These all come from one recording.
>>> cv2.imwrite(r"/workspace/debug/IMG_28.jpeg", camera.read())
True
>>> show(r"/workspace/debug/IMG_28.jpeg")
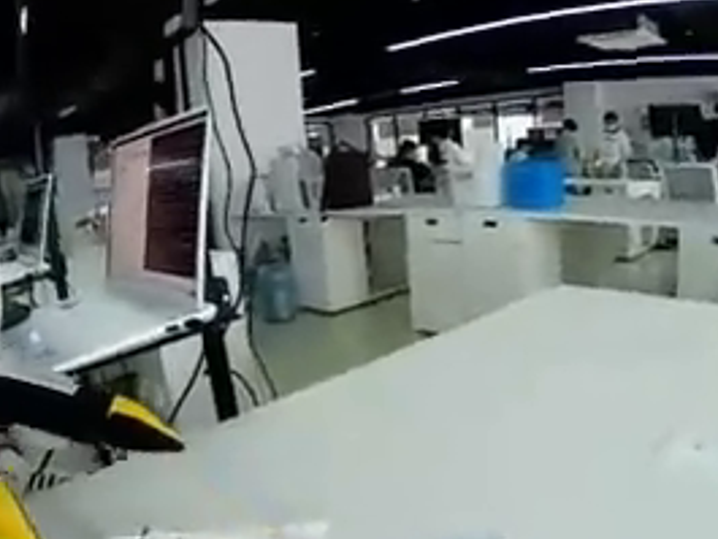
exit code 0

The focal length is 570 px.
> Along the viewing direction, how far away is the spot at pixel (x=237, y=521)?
44 cm.
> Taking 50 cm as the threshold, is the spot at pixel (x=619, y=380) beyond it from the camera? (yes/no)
Yes.
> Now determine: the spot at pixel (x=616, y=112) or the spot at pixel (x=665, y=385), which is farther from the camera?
The spot at pixel (x=616, y=112).
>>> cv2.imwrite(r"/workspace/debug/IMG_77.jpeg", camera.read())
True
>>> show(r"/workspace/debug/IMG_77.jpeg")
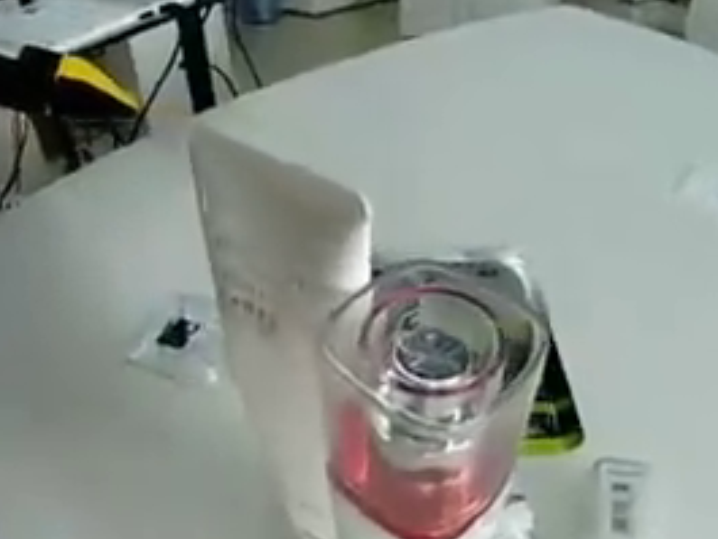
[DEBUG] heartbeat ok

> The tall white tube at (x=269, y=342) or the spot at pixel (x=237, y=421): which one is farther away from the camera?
The spot at pixel (x=237, y=421).
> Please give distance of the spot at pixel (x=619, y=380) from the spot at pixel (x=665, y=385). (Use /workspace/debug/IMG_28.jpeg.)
6 cm.
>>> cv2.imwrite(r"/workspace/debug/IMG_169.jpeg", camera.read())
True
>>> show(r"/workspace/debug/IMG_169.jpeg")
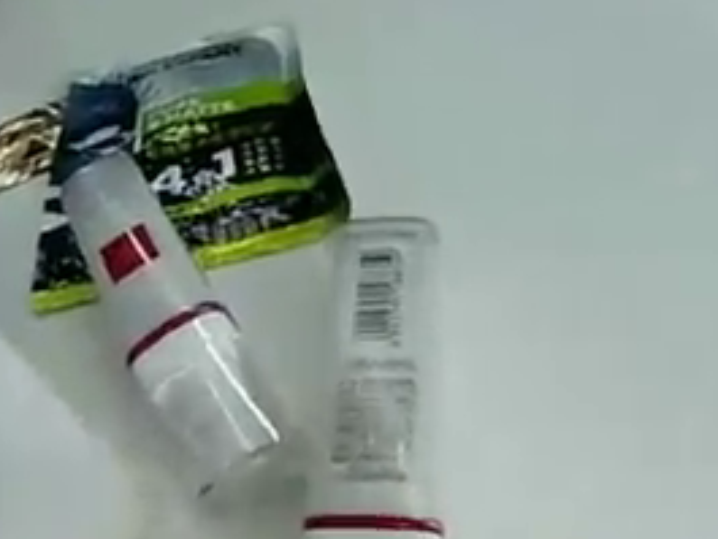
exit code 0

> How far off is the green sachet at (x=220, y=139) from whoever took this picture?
21 cm.
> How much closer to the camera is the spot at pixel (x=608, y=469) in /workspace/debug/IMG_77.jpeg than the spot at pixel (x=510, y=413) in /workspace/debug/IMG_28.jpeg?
38 cm.
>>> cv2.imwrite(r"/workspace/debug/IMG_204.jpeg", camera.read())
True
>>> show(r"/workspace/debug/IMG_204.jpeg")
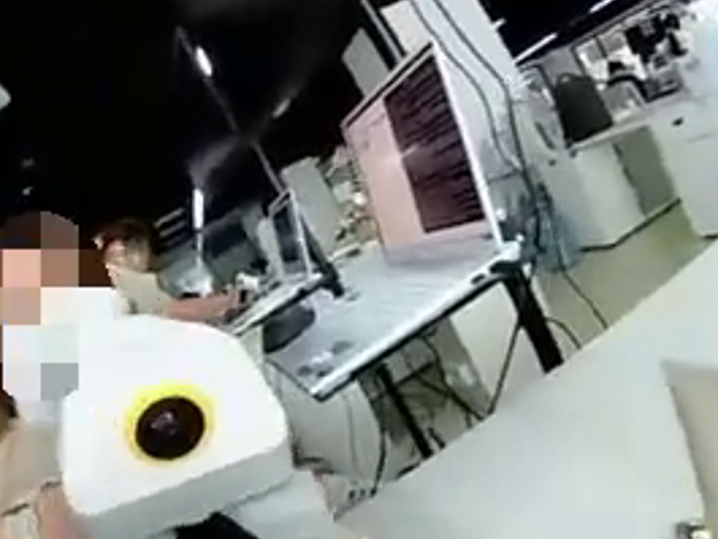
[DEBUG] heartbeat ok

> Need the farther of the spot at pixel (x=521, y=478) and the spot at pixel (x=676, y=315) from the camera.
The spot at pixel (x=676, y=315).
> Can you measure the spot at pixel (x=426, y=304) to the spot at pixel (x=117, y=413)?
43 cm.
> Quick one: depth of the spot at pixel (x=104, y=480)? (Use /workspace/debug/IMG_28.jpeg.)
53 cm.
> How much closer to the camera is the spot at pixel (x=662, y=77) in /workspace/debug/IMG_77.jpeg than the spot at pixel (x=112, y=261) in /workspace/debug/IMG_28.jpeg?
17 cm.
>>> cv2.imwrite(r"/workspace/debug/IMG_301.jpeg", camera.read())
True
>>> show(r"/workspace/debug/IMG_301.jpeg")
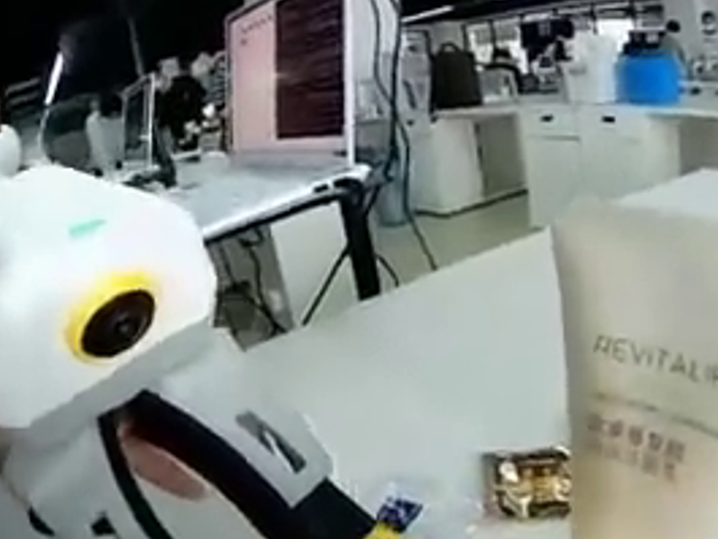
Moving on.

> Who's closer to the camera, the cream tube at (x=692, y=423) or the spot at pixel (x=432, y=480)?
The cream tube at (x=692, y=423).
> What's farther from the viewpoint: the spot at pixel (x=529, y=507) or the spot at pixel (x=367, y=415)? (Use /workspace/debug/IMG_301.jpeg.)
The spot at pixel (x=367, y=415).
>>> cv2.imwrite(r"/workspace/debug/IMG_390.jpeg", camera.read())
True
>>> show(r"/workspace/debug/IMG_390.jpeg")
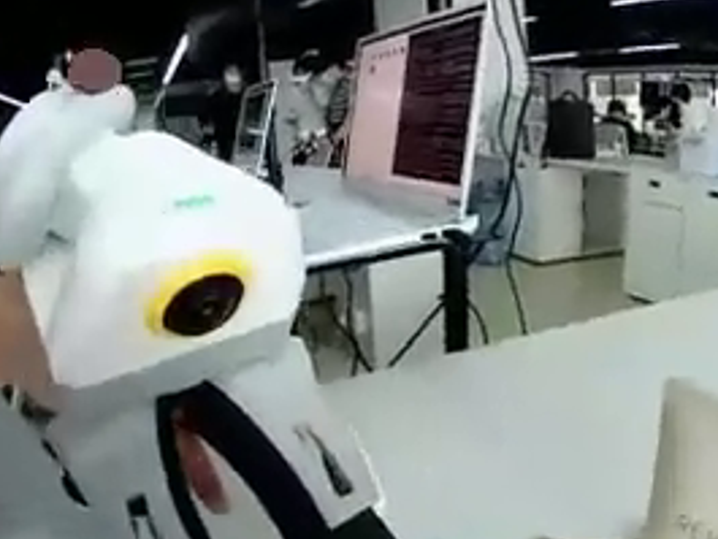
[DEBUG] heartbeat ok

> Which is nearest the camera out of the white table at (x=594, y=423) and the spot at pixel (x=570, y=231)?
The white table at (x=594, y=423).
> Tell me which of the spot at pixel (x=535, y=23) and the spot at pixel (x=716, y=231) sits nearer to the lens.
The spot at pixel (x=716, y=231).
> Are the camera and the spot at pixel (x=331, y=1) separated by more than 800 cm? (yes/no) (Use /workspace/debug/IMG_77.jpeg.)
No.
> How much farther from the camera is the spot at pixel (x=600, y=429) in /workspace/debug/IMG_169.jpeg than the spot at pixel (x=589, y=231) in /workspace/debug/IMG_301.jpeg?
3 cm.
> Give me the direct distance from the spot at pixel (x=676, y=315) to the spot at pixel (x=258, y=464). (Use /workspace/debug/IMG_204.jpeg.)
50 cm.
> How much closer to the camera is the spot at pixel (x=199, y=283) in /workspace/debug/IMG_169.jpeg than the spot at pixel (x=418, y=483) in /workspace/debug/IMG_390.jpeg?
23 cm.
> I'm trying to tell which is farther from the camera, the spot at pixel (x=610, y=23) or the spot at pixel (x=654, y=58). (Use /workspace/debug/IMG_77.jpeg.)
The spot at pixel (x=610, y=23).
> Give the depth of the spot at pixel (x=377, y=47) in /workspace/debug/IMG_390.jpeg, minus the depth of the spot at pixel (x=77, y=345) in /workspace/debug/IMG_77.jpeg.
44 cm.
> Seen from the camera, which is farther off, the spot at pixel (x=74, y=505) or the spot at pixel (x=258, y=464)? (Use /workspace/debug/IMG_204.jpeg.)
The spot at pixel (x=258, y=464).
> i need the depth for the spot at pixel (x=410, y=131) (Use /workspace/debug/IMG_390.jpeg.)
68 cm.
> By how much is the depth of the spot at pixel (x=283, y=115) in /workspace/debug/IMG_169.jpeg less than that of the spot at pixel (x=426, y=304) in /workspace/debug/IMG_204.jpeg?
34 cm.
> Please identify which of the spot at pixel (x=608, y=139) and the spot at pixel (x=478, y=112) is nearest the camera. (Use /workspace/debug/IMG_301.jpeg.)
The spot at pixel (x=608, y=139).
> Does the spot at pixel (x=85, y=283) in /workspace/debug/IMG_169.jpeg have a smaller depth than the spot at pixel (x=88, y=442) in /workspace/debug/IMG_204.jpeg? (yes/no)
No.
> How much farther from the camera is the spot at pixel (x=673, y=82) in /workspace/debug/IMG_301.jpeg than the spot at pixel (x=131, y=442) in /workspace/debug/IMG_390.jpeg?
228 cm.
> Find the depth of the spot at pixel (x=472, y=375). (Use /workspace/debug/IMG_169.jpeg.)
15 cm.
